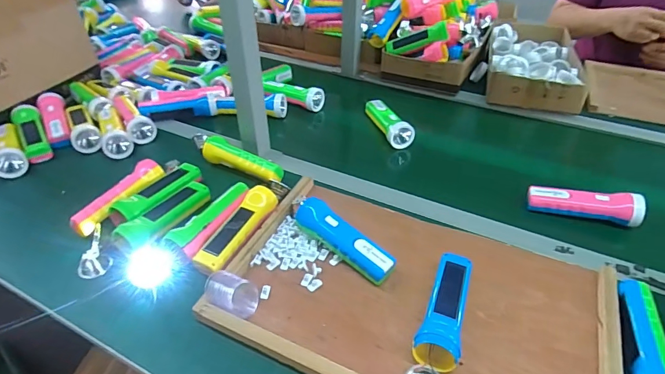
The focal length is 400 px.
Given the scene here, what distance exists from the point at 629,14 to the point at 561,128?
380mm

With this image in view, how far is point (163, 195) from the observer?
0.64 m

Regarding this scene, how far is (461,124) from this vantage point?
3.310ft

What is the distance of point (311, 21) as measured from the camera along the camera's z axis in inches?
44.02

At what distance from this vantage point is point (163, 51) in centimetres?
110.2

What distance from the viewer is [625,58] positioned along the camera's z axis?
3.960 feet

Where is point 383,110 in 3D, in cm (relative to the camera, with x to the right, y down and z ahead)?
(11.2, -16.9, 87.6)

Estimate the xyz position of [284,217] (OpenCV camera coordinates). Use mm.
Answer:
(-75, 48, 621)

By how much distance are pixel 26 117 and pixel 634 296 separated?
1090mm

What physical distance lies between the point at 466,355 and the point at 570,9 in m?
1.11

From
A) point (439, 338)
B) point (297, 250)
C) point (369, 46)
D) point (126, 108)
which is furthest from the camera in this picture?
point (369, 46)

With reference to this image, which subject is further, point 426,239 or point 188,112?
point 188,112

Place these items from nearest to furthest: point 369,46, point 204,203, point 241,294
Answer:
point 241,294 < point 204,203 < point 369,46

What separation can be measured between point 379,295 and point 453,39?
0.71 m

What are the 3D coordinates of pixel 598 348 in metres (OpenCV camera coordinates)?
(0.310, 0.188, 0.462)

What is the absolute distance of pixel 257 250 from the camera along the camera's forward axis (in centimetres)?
57.6

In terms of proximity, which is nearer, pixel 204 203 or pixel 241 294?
pixel 241 294

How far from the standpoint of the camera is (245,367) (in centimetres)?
45.8

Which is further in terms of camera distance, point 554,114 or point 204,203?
point 554,114

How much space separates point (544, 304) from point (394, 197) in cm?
28.6

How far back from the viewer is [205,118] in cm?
91.3

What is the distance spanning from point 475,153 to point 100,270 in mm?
858

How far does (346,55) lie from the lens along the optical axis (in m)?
1.04
